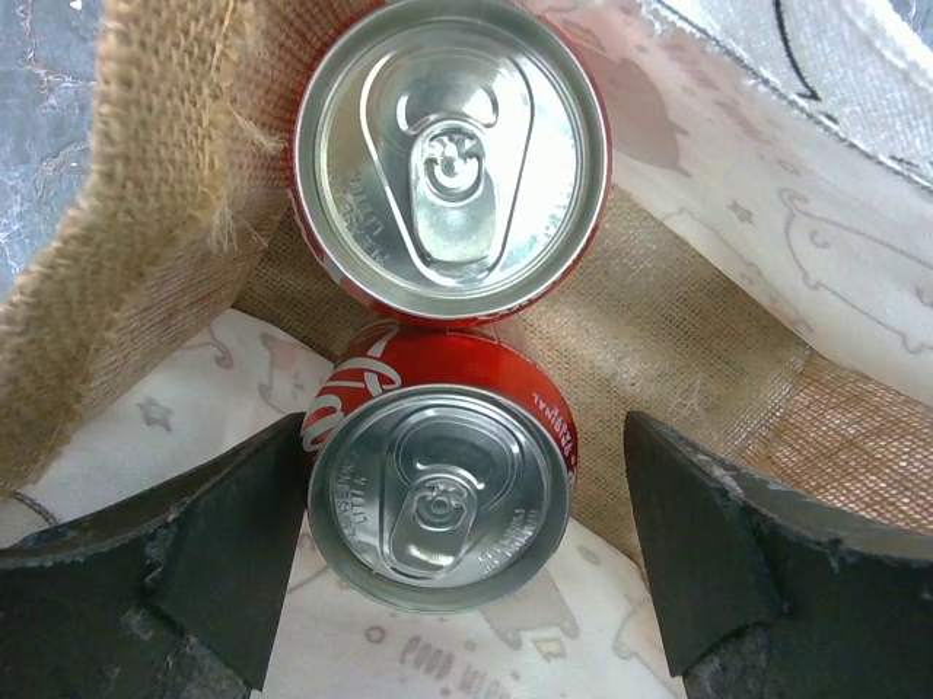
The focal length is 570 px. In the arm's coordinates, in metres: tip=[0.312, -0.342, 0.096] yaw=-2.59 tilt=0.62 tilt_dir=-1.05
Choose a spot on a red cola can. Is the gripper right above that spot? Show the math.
Red cola can: at (439, 436)
Going straight down, the gripper lands at: (466, 421)
Error right in the image ≈ -0.007 m
Error up in the image ≈ 0.012 m, after correcting for the viewing angle (in raw pixels, the point is below the landing spot)
Image right, in the arm's axes = (cos(yaw), sin(yaw)) = (cos(-2.59), sin(-2.59)) = (-0.852, -0.524)
Image up, in the arm's axes = (-sin(yaw), cos(yaw)) = (0.524, -0.852)
Move = error right · image right + error up · image up = -0.007 · (-0.852, -0.524) + 0.012 · (0.524, -0.852) = (0.012, -0.007) m
New position = tip + move = (0.312, -0.342) + (0.012, -0.007) = (0.324, -0.349) m
Distance to move = √(0.012² + (-0.007)²) = 0.014 m
Lined up (within 0.02 m)? 0.014 < 0.02, so yes
